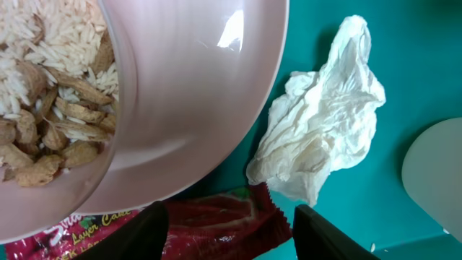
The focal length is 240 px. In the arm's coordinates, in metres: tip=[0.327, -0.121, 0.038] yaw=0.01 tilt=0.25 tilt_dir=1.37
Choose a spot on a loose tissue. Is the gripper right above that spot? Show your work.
Loose tissue: pixel (325, 130)
Where the gripper would land: (226, 174)
Gap right in the image ≈ 0.047 m
Gap up in the image ≈ 0.031 m
Image right, in the arm's axes = (cos(yaw), sin(yaw)) = (cos(0.01), sin(0.01)) = (1.000, 0.010)
Image up, in the arm's axes = (-sin(yaw), cos(yaw)) = (-0.010, 1.000)
Move = gap right × image right + gap up × image up = 0.047 × (1.000, 0.010) + 0.031 × (-0.010, 1.000) = (0.047, 0.031) m
New position = tip + move = (0.327, -0.121) + (0.047, 0.031) = (0.374, -0.090) m
Length of the move = √(0.047² + 0.031²) = 0.056 m
Lined up (within 0.02 m)? 0.056 ≥ 0.02, so no
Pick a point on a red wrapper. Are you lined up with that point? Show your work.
Red wrapper: pixel (216, 216)
Where the gripper would land: (226, 174)
Gap right in the image ≈ -0.006 m
Gap up in the image ≈ -0.009 m
Image right, in the arm's axes = (cos(yaw), sin(yaw)) = (cos(0.01), sin(0.01)) = (1.000, 0.010)
Image up, in the arm's axes = (-sin(yaw), cos(yaw)) = (-0.010, 1.000)
Move = gap right × image right + gap up × image up = -0.006 × (1.000, 0.010) + (-0.009) × (-0.010, 1.000) = (-0.006, -0.009) m
New position = tip + move = (0.327, -0.121) + (-0.006, -0.009) = (0.321, -0.130) m
Length of the move = √((-0.006)² + (-0.009)²) = 0.011 m
Lined up (within 0.02 m)? 0.011 < 0.02, so yes
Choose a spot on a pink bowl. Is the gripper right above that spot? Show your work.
Pink bowl: pixel (188, 94)
Where the gripper would land: (226, 174)
Gap right in the image ≈ -0.020 m
Gap up in the image ≈ 0.046 m
Image right, in the arm's axes = (cos(yaw), sin(yaw)) = (cos(0.01), sin(0.01)) = (1.000, 0.010)
Image up, in the arm's axes = (-sin(yaw), cos(yaw)) = (-0.010, 1.000)
Move = gap right × image right + gap up × image up = -0.020 × (1.000, 0.010) + 0.046 × (-0.010, 1.000) = (-0.020, 0.046) m
New position = tip + move = (0.327, -0.121) + (-0.020, 0.046) = (0.307, -0.075) m
Length of the move = √((-0.020)² + 0.046²) = 0.050 m
Lined up (within 0.02 m)? 0.050 ≥ 0.02, so no
